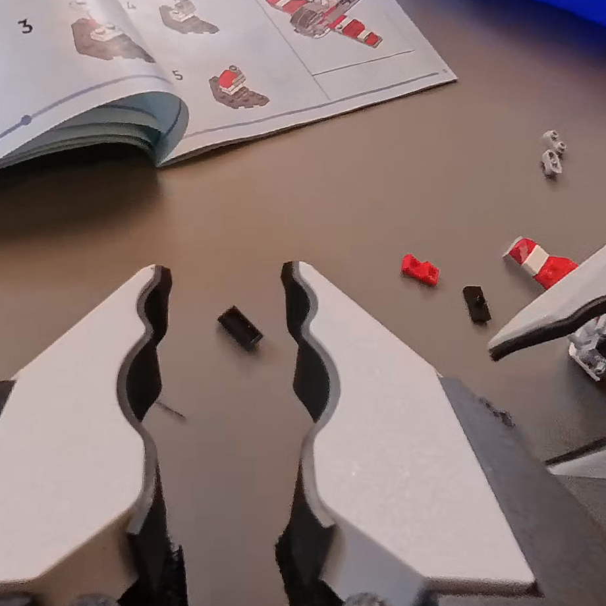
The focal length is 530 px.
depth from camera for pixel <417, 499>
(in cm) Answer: approx. 7.4 cm
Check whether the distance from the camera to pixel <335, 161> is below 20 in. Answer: yes
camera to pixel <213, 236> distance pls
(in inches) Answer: approx. 8.1 in
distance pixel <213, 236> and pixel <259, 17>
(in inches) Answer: approx. 5.3 in
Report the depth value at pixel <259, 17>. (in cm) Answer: approx. 27.2 cm
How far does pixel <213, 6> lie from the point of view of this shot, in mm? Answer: approx. 260 mm
